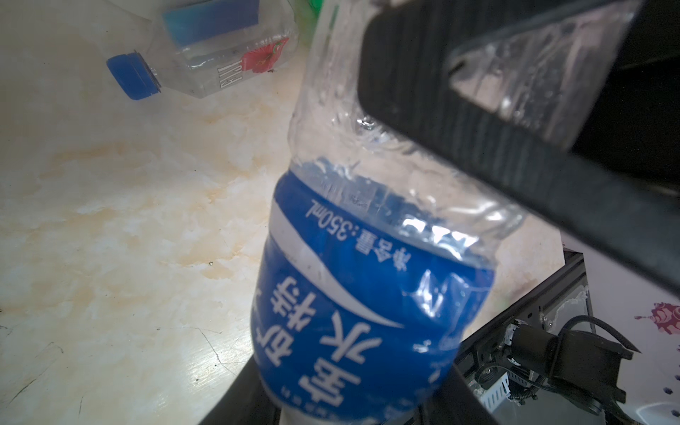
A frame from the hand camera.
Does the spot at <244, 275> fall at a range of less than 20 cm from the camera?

No.

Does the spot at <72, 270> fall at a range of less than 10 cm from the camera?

No.

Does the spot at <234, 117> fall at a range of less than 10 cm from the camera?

No.

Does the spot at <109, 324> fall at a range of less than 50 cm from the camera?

Yes.

